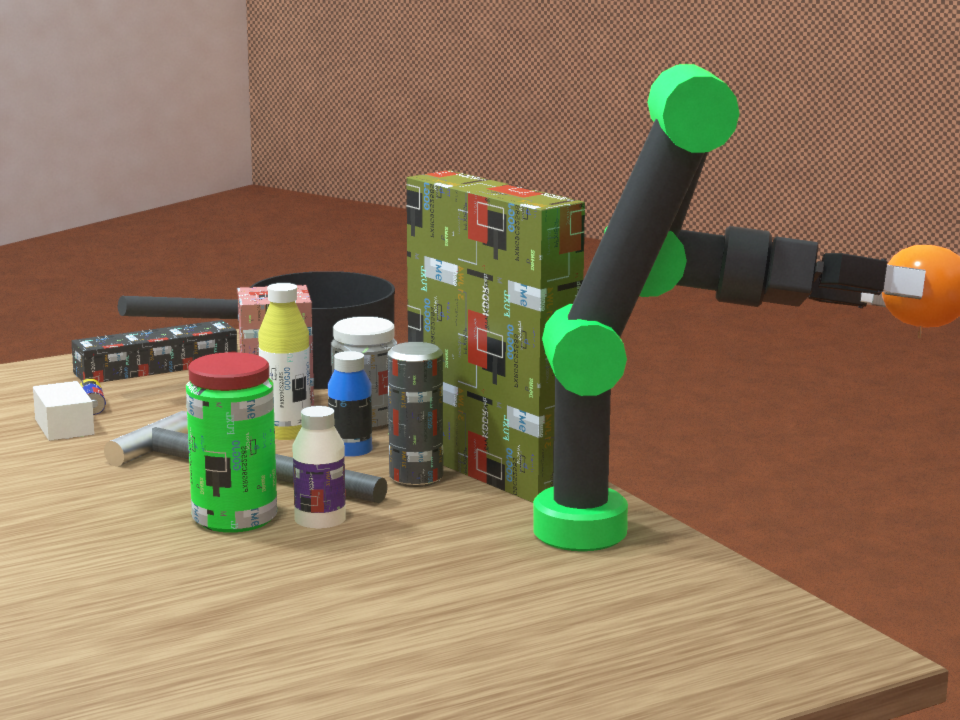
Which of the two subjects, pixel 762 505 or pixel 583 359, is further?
pixel 762 505

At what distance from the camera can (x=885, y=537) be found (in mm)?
3294

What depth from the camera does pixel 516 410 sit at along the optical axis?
1740 mm

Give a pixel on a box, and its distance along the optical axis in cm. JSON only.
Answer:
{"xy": [150, 350], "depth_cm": 212.0}

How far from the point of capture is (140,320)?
4.635 m

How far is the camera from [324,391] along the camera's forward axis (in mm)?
2073

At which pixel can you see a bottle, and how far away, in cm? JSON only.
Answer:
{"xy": [286, 358], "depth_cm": 189.1}

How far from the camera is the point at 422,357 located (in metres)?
1.748

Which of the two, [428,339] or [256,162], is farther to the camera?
[256,162]

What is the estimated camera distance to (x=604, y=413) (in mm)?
1622

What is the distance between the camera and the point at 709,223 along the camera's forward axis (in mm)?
5262

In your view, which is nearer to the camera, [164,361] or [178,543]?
[178,543]

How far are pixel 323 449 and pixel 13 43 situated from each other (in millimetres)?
3960

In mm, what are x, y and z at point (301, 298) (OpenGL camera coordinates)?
(-190, 66, -1961)

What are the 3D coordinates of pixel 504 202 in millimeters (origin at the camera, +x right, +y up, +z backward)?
(23, 145, -1695)

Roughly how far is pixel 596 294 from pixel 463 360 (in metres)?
0.237

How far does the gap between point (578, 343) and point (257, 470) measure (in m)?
0.318

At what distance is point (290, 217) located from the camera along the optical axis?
18.916 ft

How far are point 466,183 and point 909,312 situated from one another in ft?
1.442
